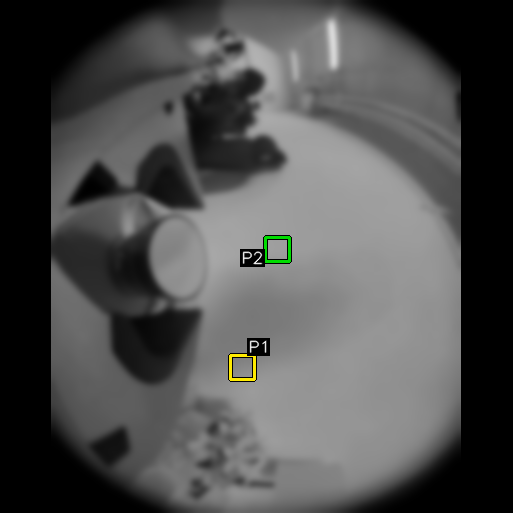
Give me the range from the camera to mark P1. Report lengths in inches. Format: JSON {"estimate_in": 8.9}
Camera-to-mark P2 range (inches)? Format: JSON {"estimate_in": 13.9}
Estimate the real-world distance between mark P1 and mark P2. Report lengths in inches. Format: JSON {"estimate_in": 12.7}
